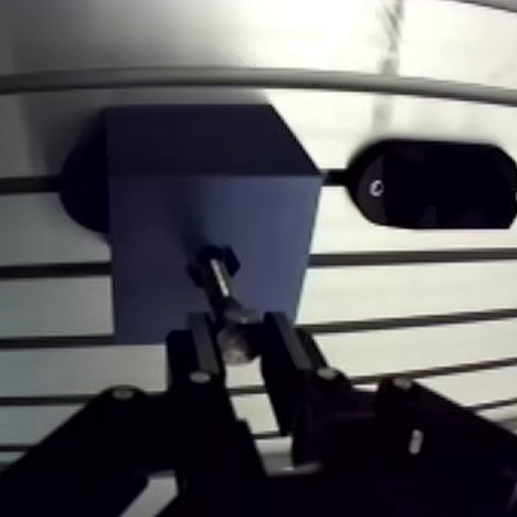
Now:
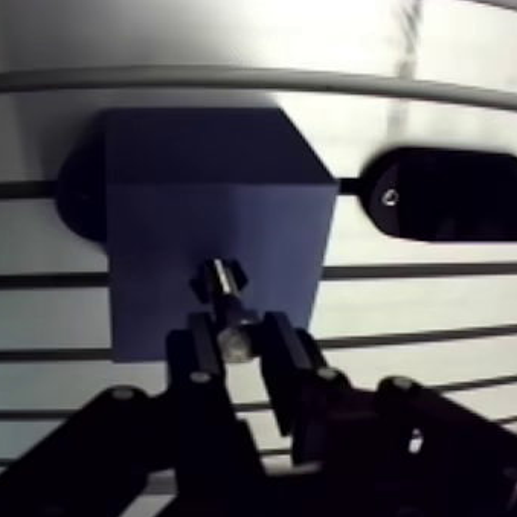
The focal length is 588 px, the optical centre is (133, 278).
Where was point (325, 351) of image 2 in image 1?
[320, 341]
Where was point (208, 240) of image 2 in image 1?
[202, 229]
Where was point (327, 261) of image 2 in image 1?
[314, 249]
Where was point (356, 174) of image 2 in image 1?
[343, 166]
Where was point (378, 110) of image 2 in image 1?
[364, 105]
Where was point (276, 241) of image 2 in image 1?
[267, 229]
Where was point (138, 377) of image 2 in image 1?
[140, 361]
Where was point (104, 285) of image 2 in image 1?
[107, 274]
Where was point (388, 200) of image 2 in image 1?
[374, 190]
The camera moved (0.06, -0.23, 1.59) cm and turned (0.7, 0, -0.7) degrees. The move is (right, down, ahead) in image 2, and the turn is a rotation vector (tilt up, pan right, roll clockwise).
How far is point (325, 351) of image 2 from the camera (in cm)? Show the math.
Same point in image 1: (320, 341)
Lens distortion: too large to triangulate
Depth by eye: about 32.0 cm
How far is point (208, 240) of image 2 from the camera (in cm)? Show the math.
Same point in image 1: (202, 229)
Lens distortion: small
Without the rotation = (202, 229) rotated by (-0.7, 0, 0.7) degrees = (202, 237)
Disparity in x = 202 - 208 = -6 px, too small to triangulate
Depth by eye: about 18.8 cm
